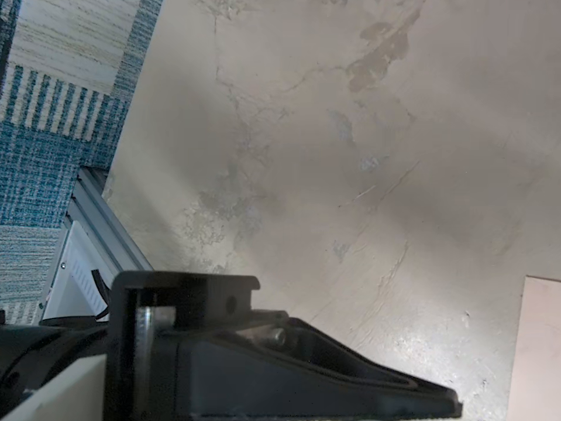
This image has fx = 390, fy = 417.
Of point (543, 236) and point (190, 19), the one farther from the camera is point (190, 19).
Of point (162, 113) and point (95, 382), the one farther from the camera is point (162, 113).
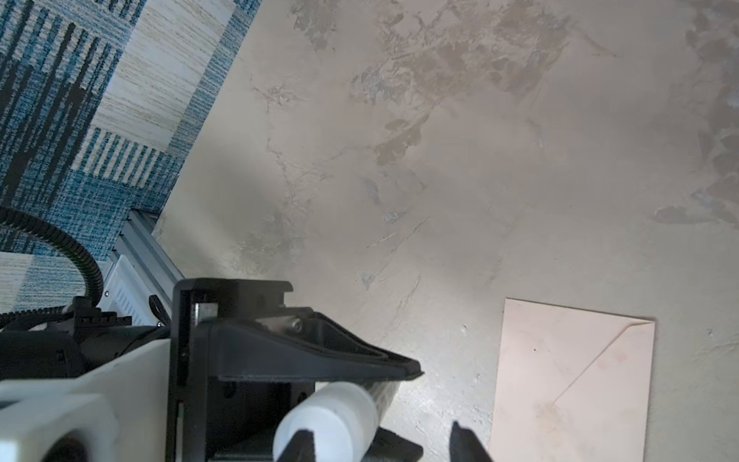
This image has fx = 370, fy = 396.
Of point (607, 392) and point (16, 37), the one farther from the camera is point (16, 37).
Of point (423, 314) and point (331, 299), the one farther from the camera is point (331, 299).
